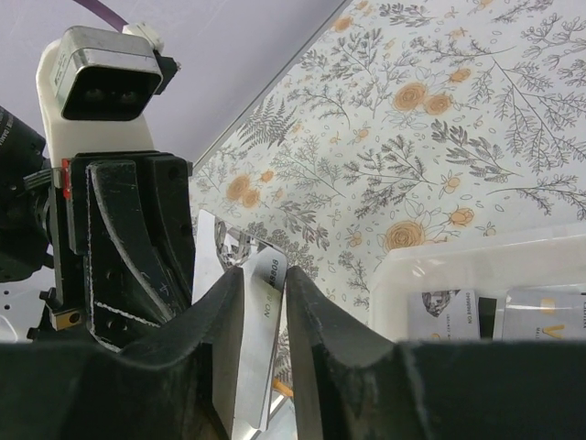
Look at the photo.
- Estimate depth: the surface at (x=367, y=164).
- 46.2 centimeters
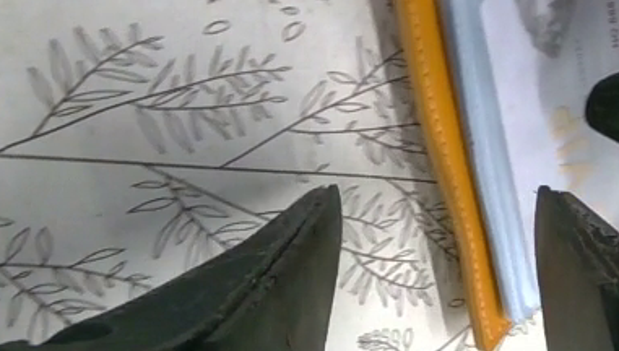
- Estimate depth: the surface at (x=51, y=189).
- 13.6 centimeters
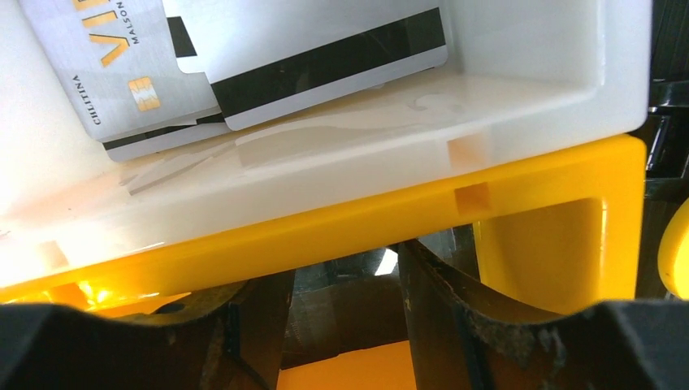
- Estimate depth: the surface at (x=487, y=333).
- 5.4 centimeters
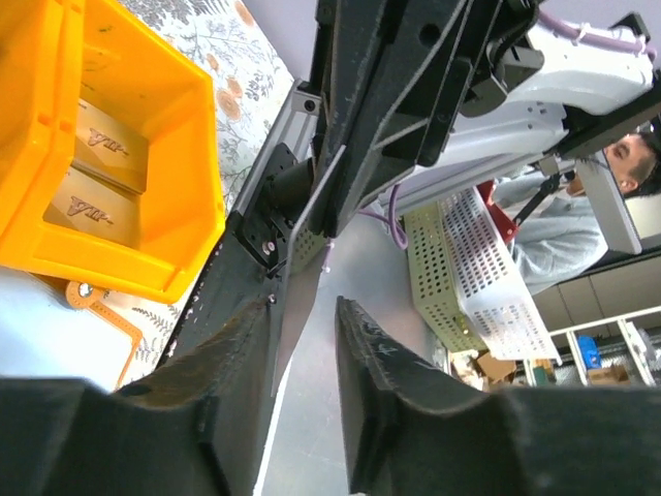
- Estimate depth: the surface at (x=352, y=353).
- 9.5 centimeters
